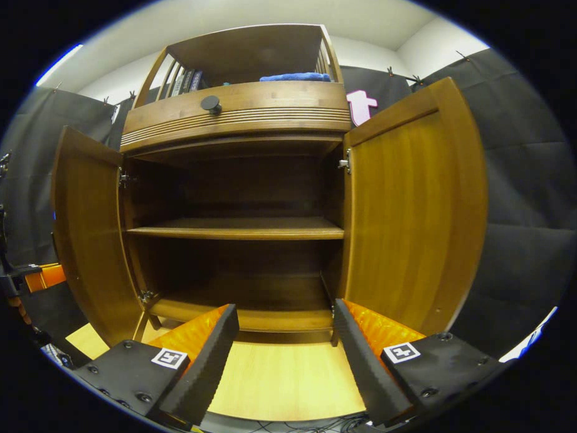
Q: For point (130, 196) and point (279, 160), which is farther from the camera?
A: Point (279, 160)
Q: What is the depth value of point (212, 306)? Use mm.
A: 556 mm
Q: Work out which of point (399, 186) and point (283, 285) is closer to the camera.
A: Point (399, 186)
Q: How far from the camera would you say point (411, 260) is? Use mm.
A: 211 mm
